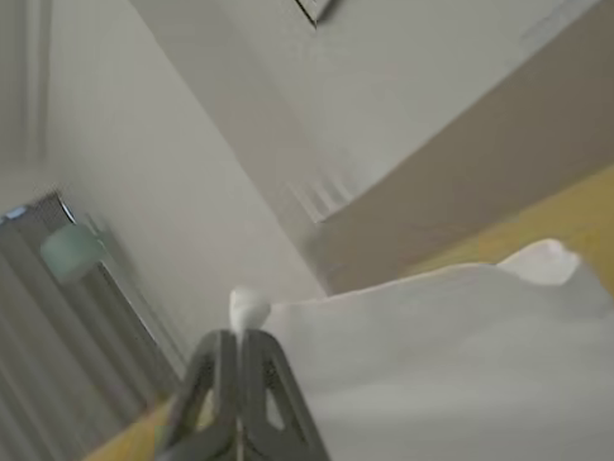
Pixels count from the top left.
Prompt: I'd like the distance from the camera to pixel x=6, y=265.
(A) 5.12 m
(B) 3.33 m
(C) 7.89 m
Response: B

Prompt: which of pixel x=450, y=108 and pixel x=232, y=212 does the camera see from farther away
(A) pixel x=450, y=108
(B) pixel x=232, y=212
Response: B

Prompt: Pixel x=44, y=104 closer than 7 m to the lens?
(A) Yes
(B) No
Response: A

